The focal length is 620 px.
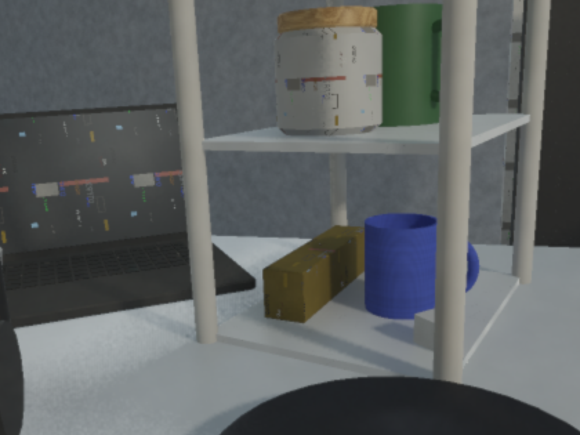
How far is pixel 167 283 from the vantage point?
67.3cm

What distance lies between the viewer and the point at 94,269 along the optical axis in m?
0.732

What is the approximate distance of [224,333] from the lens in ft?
1.786

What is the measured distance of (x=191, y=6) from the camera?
484mm

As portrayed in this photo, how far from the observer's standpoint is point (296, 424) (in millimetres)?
380

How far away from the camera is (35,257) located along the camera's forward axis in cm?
80.0

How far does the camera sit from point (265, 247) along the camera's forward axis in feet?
2.792

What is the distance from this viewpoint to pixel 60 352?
531 mm
